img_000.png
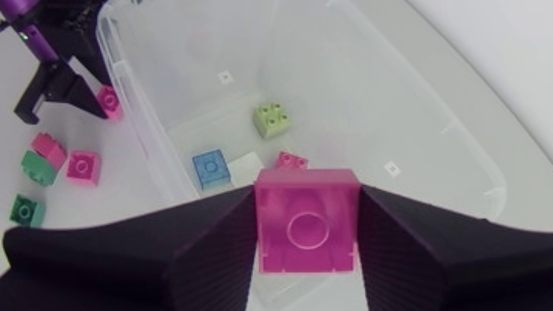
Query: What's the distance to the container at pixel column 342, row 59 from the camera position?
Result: Approx. 28.5 cm.
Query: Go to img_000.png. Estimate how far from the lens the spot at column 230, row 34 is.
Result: Approx. 32.2 cm.
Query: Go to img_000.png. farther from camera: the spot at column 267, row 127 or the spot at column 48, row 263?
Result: The spot at column 267, row 127.
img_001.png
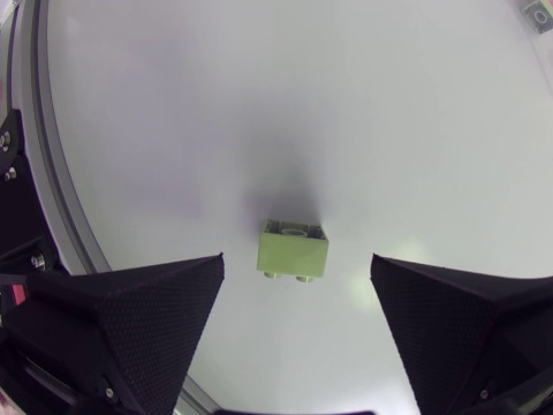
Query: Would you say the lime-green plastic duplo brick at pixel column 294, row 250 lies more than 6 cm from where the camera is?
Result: Yes.
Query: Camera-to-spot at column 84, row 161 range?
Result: Approx. 15.1 cm.
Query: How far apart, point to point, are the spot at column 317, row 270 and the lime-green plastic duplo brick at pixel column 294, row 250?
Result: Approx. 1.5 cm.
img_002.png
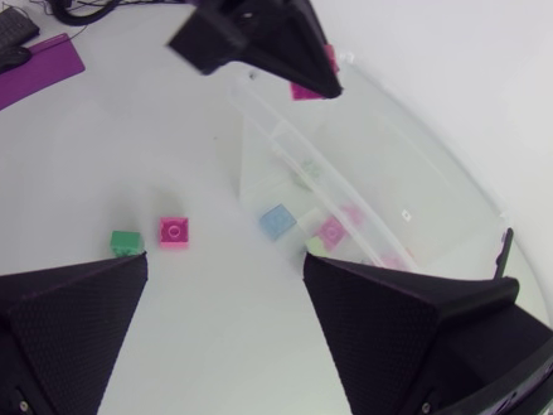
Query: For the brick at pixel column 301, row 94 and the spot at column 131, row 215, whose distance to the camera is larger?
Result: The spot at column 131, row 215.
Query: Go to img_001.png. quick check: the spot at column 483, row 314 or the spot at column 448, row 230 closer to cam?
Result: The spot at column 483, row 314.
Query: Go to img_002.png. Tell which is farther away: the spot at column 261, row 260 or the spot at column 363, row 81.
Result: The spot at column 363, row 81.
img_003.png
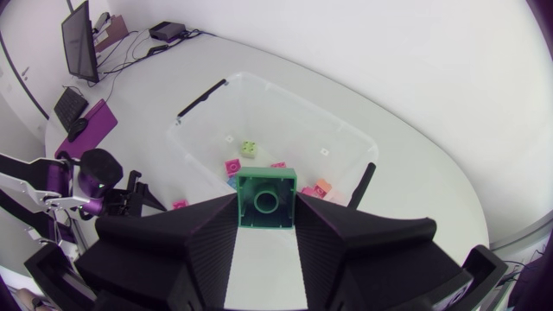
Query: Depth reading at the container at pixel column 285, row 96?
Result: Approx. 31.5 cm.
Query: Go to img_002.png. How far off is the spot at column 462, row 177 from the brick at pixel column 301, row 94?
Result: Approx. 55.4 cm.
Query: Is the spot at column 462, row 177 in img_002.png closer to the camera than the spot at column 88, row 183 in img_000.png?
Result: No.
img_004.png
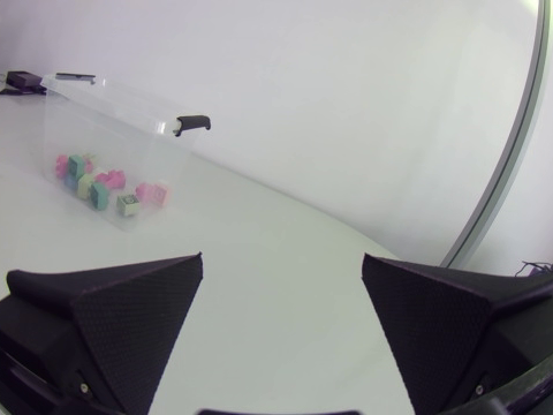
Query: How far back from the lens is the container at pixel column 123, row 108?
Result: Approx. 25.7 cm.
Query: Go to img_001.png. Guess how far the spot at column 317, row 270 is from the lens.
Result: Approx. 11.9 cm.
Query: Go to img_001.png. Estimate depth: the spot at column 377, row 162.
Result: Approx. 14.0 cm.
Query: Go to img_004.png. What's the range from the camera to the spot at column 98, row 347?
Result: Approx. 4.2 cm.
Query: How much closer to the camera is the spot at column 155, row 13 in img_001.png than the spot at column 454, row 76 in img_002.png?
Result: 34.7 cm.
